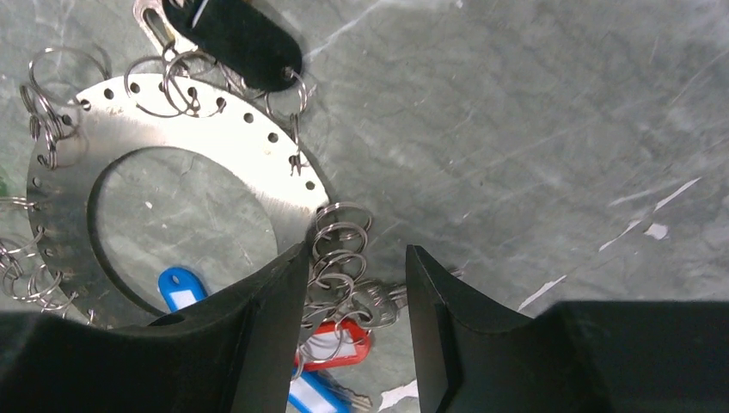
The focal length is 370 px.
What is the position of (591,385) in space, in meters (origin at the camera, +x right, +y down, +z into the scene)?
(0.018, 0.015, 0.030)

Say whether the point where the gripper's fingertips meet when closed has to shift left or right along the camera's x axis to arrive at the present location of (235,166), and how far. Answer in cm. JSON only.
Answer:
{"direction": "left", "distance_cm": 4.9}

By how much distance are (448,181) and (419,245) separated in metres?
0.03

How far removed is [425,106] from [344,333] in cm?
10.8

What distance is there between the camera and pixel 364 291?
16.4 cm

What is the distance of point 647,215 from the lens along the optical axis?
0.14 meters

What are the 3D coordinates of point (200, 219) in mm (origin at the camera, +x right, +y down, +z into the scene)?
(-74, 7, 161)

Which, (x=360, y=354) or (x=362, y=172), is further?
(x=360, y=354)

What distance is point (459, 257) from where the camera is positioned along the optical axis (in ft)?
0.51

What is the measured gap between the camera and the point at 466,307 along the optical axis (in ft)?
0.26

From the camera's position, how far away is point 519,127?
0.13 metres

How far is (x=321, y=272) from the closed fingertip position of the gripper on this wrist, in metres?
0.02

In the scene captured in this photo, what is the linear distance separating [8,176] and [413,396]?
214 mm

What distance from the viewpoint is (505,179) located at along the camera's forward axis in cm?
14.2

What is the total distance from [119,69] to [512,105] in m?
0.15

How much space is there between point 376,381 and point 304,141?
12.4cm

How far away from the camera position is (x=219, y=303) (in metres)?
0.09

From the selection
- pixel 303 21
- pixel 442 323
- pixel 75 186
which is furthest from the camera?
pixel 75 186

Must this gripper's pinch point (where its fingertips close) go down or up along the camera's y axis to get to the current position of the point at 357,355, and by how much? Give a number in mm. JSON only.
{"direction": "down", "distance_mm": 53}

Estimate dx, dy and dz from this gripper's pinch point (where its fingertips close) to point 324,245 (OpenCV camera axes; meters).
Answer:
(-0.014, -0.001, 0.009)

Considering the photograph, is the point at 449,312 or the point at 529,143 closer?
the point at 449,312

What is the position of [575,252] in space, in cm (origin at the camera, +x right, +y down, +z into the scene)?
(8.3, 1.9, 15.0)

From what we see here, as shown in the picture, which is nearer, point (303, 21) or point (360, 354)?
point (303, 21)

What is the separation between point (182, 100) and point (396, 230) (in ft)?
0.32

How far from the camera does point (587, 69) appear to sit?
0.12 metres

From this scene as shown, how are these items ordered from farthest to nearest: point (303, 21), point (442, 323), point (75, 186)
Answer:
point (75, 186)
point (303, 21)
point (442, 323)

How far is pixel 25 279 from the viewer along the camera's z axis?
18.4cm
